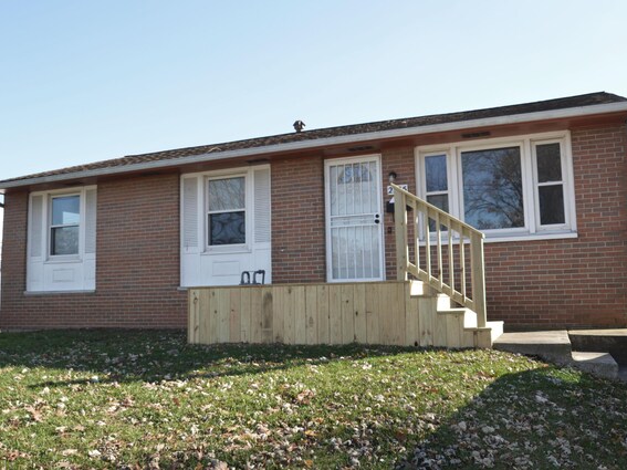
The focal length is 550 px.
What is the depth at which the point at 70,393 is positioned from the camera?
15.8 ft

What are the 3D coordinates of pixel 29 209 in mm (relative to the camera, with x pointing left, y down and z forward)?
(5778, -518, 11163)

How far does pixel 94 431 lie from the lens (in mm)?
3813

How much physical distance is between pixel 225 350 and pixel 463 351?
2.89 metres

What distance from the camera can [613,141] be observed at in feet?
24.8

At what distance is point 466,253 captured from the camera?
8.21 metres

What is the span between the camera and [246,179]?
31.7ft

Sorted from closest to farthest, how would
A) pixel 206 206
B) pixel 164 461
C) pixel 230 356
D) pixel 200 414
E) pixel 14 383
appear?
pixel 164 461 < pixel 200 414 < pixel 14 383 < pixel 230 356 < pixel 206 206

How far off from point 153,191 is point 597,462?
27.6 ft

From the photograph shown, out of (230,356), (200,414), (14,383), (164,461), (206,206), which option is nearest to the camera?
(164,461)

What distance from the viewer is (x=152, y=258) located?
32.5ft

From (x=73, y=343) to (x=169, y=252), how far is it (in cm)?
237

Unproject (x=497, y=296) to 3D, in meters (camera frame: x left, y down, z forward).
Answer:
(-2.67, 0.90, 7.92)

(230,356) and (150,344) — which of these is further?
(150,344)

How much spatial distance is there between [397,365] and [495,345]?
59.6 inches

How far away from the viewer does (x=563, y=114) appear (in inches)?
286

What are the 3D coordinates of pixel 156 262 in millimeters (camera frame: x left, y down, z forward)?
(2831, 498, 9878)

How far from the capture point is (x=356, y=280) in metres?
8.80

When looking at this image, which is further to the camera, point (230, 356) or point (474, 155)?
point (474, 155)

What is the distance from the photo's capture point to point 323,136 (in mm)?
9155

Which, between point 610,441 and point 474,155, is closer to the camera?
point 610,441

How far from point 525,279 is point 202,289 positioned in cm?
459

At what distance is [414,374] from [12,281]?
9212mm
